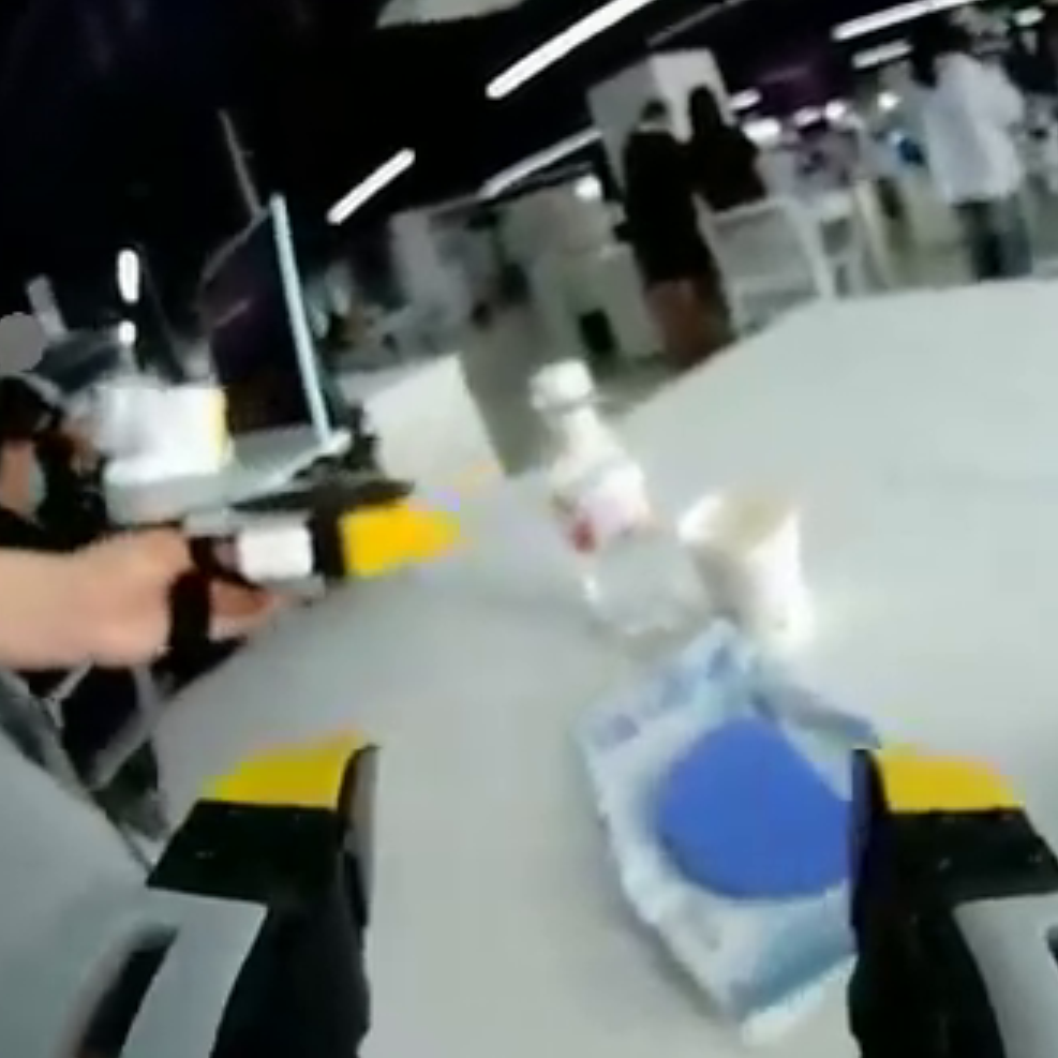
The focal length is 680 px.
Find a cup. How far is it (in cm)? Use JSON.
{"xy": [738, 535], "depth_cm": 35.8}
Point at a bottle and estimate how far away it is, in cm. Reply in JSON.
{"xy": [628, 554], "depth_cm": 41.7}
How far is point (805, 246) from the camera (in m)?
2.61
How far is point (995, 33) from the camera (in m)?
2.38
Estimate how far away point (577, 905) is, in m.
0.25
